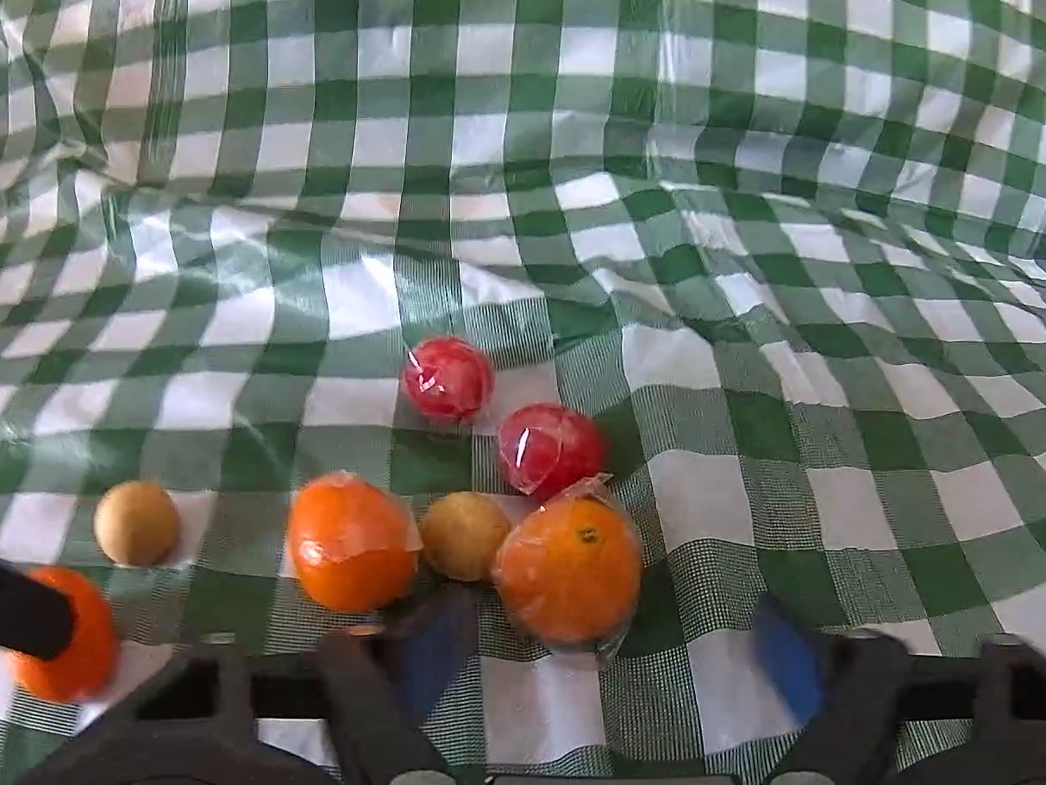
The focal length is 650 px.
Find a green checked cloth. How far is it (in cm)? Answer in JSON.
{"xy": [707, 128], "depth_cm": 36.1}
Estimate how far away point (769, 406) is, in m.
0.221
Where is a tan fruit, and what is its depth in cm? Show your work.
Pixel: (464, 537)
Endpoints: (444, 575), (478, 492)
Span in the image = √((478 - 444)² + (575 - 492)²) = 90 px
Physical span ≈ 2.5 cm
Depth = focal length × physical span / span in the image = 650 × 2.5 / 90 = 18.1 cm
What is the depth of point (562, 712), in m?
0.150
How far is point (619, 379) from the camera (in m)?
0.223
